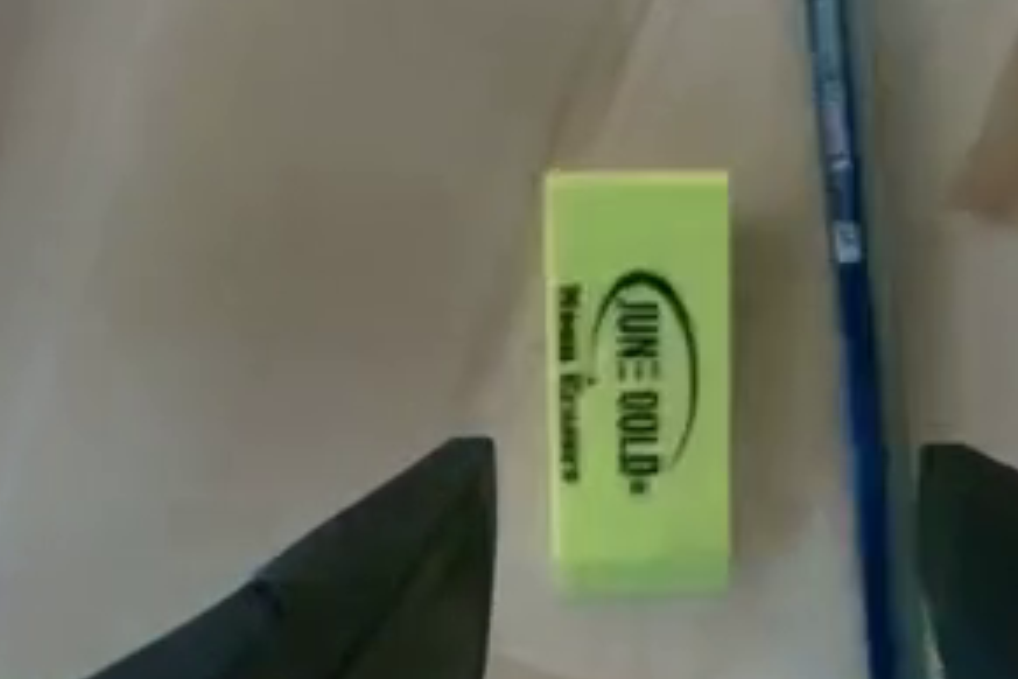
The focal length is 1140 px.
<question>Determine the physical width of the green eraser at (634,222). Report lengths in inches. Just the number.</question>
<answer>0.8</answer>
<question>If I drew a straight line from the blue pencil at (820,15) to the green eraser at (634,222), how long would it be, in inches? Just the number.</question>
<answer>1.2</answer>
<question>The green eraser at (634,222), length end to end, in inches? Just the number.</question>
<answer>1.8</answer>
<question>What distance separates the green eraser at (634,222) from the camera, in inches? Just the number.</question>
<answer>4.7</answer>
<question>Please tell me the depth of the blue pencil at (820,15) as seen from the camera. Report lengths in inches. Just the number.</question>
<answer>4.8</answer>
